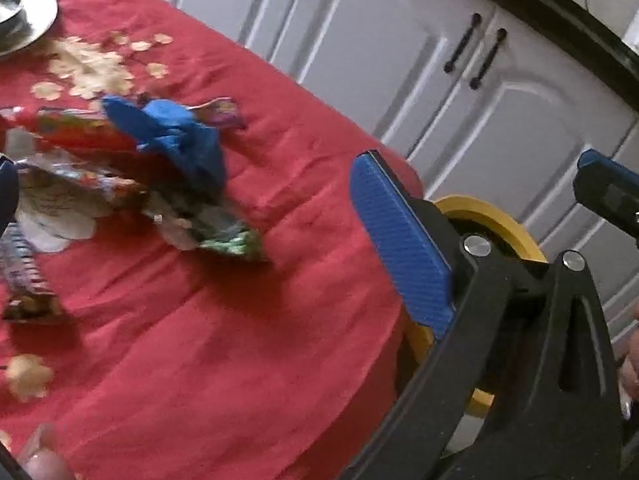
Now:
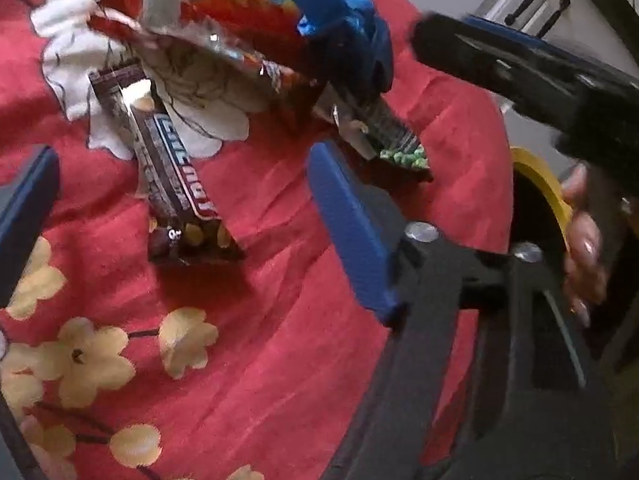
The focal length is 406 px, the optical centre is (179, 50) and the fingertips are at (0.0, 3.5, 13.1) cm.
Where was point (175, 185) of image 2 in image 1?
[15, 270]
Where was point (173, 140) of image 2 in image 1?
[17, 240]
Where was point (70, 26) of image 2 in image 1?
out of view
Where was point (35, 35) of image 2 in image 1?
out of view
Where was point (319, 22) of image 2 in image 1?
[143, 142]
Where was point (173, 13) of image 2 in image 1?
[30, 147]
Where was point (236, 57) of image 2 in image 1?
[77, 177]
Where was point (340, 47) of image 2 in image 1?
[162, 160]
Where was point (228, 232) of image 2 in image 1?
[61, 304]
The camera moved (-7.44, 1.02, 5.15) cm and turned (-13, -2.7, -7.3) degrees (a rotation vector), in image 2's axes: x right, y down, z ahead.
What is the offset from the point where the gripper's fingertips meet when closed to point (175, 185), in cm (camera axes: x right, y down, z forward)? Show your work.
Same point in image 1: (15, 270)
Lens distortion: too large to triangulate
Estimated depth ≈ 12.3 cm
Right of the camera = (x − centre x) × depth / focal length = (175 − 179) × 12.3 / 406 = -0.1 cm
Down from the camera = (y − centre y) × depth / focal length = (185 − 50) × 12.3 / 406 = 4.1 cm
From the fingertips = (right, down, depth) − fingertips = (-0.1, 4.1, 12.3) − (0.0, 3.5, 13.1) = (-0.1, 0.6, -0.8) cm
Between the fingers? yes
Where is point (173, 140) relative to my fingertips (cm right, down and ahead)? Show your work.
Same point in image 1: (17, 240)
Lens distortion: too large to triangulate
Estimated depth ≈ 13.3 cm
Right of the camera = (x − centre x) × depth / focal length = (173 − 179) × 13.3 / 406 = -0.2 cm
Down from the camera = (y − centre y) × depth / focal length = (140 − 50) × 13.3 / 406 = 2.9 cm
From the fingertips = (right, down, depth) − fingertips = (-0.2, 2.9, 13.3) − (0.0, 3.5, 13.1) = (-0.2, -0.6, 0.2) cm
Between the fingers? yes
